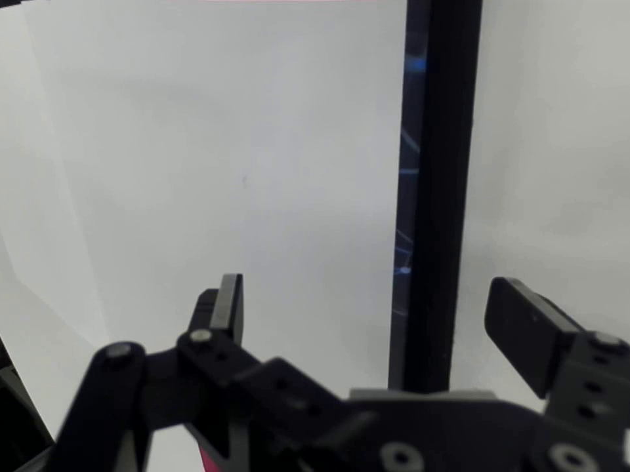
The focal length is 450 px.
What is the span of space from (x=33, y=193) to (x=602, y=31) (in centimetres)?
32.6

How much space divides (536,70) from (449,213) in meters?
0.059

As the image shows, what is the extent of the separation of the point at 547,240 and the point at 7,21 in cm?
29.0

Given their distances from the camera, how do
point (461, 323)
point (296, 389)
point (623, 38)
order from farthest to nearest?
point (461, 323) → point (623, 38) → point (296, 389)

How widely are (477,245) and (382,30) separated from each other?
9.1 centimetres

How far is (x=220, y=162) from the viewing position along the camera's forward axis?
0.647 feet

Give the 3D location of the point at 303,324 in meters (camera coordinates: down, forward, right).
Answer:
(0.042, 0.213, -0.006)

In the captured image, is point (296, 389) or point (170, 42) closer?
point (296, 389)

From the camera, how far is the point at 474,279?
0.634 feet

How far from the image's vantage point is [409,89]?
0.497 ft

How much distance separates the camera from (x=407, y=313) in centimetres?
18.7

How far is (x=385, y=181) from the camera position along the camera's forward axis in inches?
6.59

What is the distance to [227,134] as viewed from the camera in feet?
0.623

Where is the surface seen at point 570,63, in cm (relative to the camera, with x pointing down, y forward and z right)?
(-5.4, 14.8, 7.9)

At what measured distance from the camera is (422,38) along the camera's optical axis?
0.474 feet

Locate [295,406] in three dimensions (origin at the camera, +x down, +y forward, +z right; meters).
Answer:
(0.032, 0.085, -0.004)

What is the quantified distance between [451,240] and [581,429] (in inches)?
4.54

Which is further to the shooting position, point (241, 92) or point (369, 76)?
point (241, 92)

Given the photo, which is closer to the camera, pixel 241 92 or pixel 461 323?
pixel 241 92

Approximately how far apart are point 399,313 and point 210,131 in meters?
0.111

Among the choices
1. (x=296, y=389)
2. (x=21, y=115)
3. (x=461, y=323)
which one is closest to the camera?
(x=296, y=389)

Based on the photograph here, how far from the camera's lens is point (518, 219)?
0.174 metres

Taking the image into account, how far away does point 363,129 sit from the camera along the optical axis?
163 millimetres
